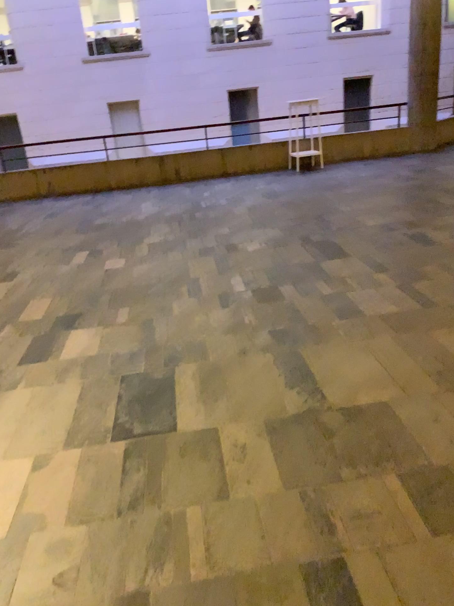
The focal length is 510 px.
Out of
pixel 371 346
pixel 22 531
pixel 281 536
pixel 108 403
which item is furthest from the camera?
pixel 371 346

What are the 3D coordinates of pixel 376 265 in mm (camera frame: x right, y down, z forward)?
(1198, -301, 4051)

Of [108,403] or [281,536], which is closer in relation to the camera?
[281,536]

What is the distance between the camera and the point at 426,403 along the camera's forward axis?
89.3 inches

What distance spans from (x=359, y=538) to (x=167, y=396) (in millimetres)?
1205

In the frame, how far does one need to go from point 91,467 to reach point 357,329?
1.71 metres

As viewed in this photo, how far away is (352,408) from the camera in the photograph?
231 centimetres

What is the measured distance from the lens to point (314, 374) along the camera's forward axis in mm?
2604

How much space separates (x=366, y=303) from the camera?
336 centimetres

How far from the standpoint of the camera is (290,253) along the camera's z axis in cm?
463

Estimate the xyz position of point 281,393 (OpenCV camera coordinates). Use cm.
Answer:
(27, 44, 248)

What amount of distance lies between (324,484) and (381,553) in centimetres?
33

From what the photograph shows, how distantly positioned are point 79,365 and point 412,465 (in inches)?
75.4

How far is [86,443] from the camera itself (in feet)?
7.36

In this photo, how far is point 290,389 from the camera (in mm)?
2508

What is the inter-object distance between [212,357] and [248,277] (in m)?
1.38

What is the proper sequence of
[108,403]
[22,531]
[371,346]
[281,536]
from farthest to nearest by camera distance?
[371,346] > [108,403] > [22,531] > [281,536]

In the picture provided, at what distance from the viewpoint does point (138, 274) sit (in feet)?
14.8

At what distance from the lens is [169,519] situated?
1.78 metres

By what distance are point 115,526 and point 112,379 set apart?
1.09 meters

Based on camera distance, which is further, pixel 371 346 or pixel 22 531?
pixel 371 346

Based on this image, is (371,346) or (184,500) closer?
(184,500)

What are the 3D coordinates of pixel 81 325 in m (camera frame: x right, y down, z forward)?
(-1.03, 0.15, 3.58)
